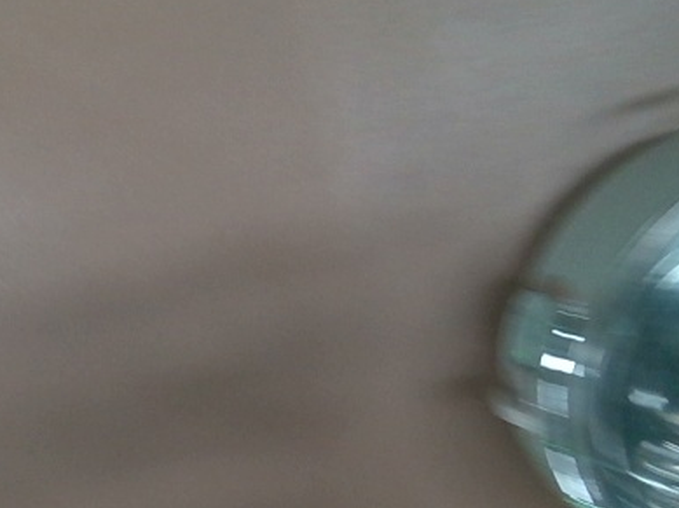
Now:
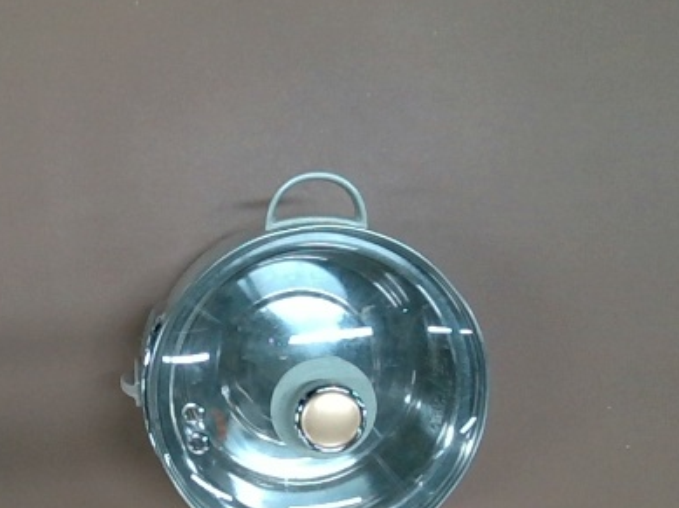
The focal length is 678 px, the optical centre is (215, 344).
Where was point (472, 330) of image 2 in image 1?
out of view
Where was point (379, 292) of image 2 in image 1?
out of view
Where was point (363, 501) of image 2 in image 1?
out of view
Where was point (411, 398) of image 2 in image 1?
out of view
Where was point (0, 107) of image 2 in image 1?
[250, 46]
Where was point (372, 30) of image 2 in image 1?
out of view
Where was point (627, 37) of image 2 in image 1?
out of view
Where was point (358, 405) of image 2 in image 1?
out of view
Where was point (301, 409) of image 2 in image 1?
out of view
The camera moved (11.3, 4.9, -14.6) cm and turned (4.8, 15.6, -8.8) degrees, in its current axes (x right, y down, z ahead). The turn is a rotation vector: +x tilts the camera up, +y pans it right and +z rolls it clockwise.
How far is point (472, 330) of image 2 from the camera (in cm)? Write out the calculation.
Match in image 1: out of view, so can't triangulate
Estimated depth ≈ 46.7 cm
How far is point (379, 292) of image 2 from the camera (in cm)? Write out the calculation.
Match in image 1: out of view, so can't triangulate
Estimated depth ≈ 51.3 cm
